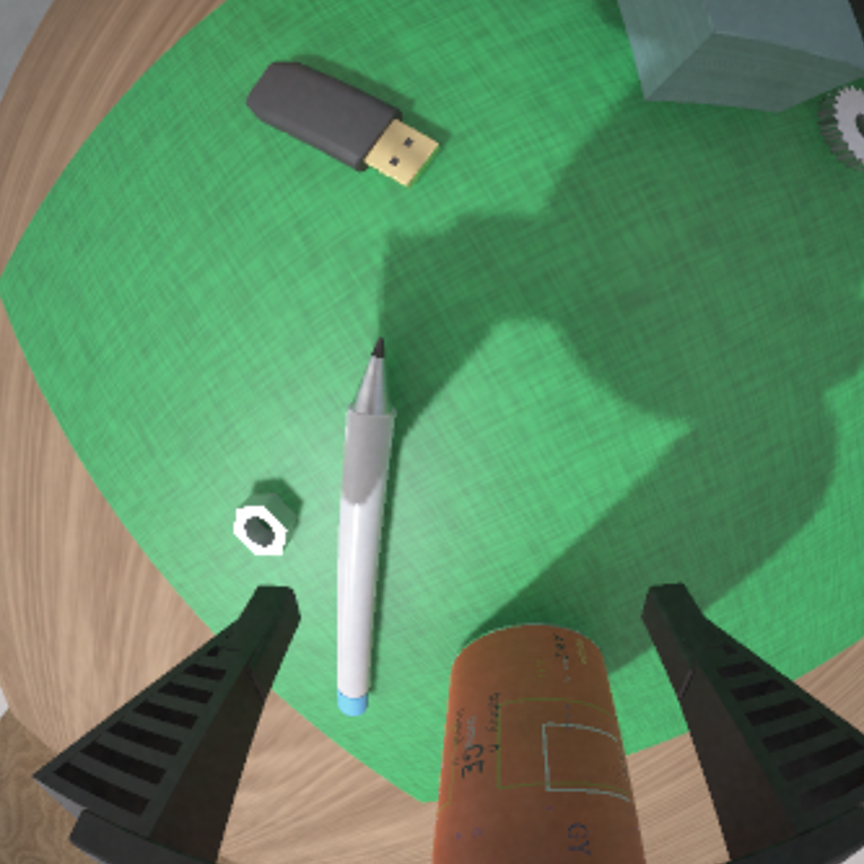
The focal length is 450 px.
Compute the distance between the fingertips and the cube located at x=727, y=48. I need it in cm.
12.1
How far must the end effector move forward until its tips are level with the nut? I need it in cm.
3.5
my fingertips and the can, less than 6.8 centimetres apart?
Yes.
